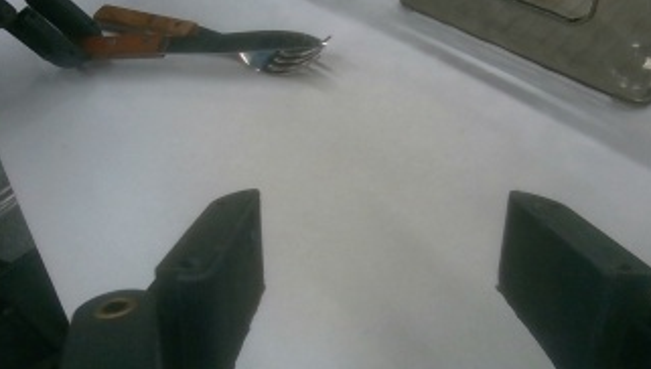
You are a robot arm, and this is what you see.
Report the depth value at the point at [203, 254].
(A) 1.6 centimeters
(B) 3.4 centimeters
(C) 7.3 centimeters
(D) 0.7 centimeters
(C)
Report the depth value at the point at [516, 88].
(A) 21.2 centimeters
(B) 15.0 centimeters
(A)
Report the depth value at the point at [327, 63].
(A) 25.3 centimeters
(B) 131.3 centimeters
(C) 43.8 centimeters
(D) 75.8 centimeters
(A)
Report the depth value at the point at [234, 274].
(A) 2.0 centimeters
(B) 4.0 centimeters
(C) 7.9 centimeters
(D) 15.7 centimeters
(C)
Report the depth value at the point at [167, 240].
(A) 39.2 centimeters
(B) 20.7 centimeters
(B)
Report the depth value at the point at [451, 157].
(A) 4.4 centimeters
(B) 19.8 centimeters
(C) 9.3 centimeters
(B)
